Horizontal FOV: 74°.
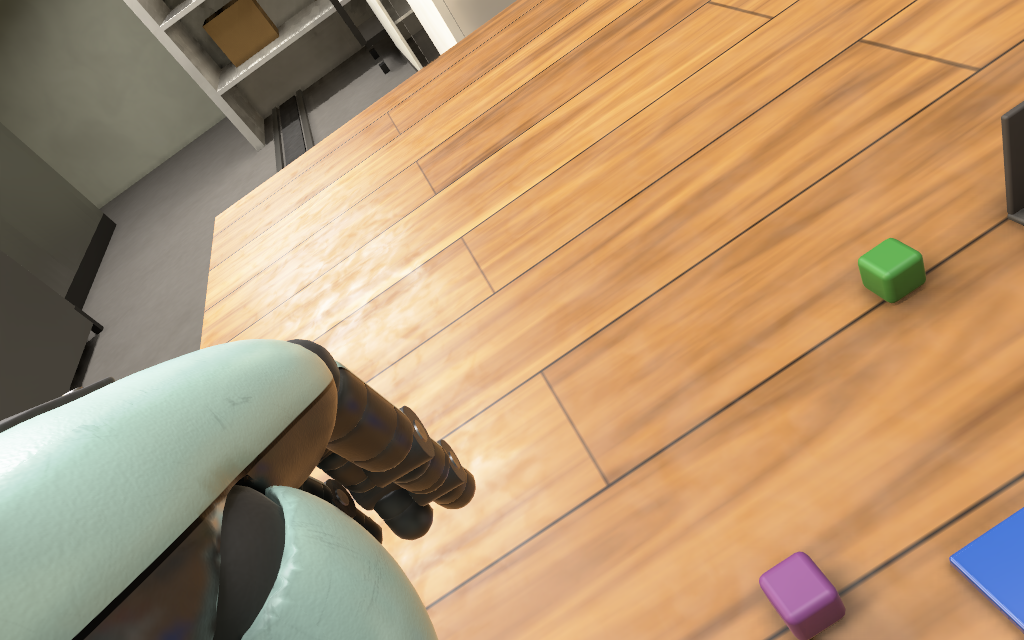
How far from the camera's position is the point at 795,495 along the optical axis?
1.326 feet

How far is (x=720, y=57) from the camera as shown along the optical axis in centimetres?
78.9

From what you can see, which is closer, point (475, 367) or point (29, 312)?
point (475, 367)

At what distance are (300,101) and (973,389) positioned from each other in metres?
4.907

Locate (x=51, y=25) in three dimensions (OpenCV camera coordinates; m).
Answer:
(-3.432, -2.195, 5.055)

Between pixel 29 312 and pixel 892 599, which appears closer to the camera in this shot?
pixel 892 599

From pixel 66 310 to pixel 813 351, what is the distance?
388.8 cm

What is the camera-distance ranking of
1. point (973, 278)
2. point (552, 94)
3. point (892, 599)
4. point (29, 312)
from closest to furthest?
point (892, 599), point (973, 278), point (552, 94), point (29, 312)

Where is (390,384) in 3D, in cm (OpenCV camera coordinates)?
(-12.2, 6.5, 68.3)

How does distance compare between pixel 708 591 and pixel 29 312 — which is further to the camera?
pixel 29 312

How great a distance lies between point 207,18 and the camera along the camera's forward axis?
4464mm

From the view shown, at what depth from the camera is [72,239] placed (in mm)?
4452

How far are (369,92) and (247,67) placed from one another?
83.4 centimetres

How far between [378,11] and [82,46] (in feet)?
10.548

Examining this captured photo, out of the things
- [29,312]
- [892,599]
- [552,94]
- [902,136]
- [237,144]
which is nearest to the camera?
[892,599]

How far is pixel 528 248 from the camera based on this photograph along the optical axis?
2.371 feet

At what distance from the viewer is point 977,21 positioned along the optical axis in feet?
1.990

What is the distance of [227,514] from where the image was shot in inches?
3.21

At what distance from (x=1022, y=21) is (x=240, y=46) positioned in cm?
465.4

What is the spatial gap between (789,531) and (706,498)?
0.054 metres

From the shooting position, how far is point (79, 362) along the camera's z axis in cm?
347.9

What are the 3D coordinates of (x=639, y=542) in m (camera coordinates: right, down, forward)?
(0.082, 0.142, 0.434)

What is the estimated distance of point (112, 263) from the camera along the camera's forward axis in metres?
4.435
